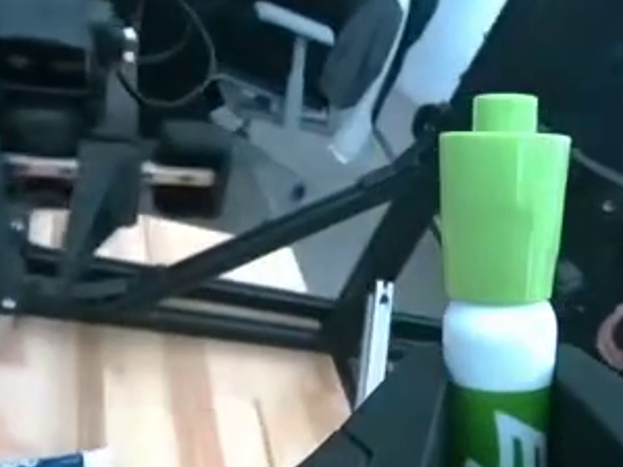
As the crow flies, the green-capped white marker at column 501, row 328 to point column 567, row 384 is 1.2 cm.
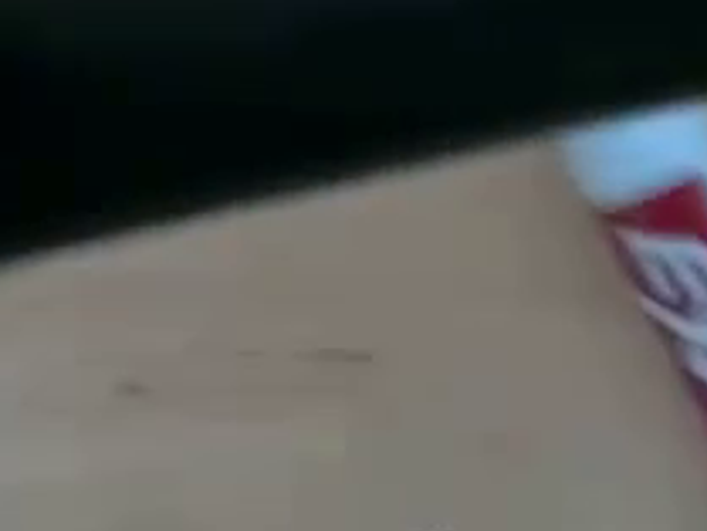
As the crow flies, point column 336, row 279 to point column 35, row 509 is 4.9 cm.
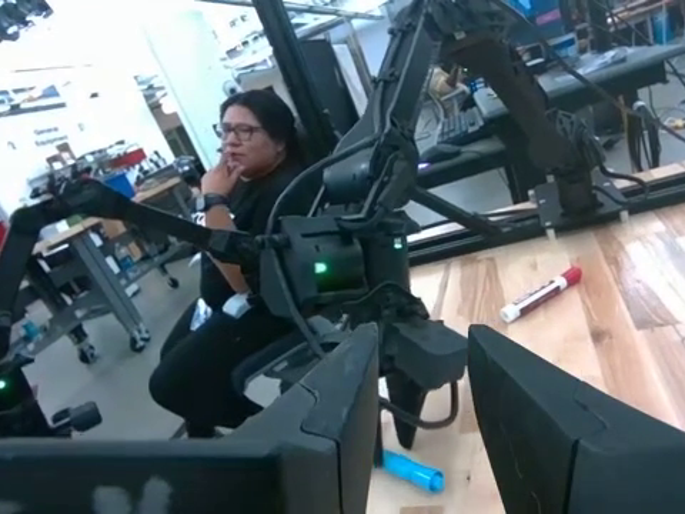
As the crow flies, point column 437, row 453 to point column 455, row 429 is 3.1 cm.
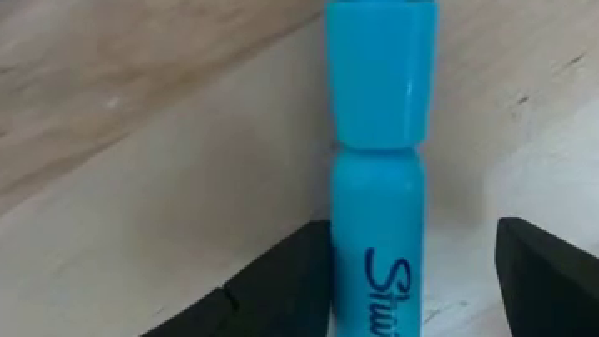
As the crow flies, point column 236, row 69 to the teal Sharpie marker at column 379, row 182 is 3.3 cm.
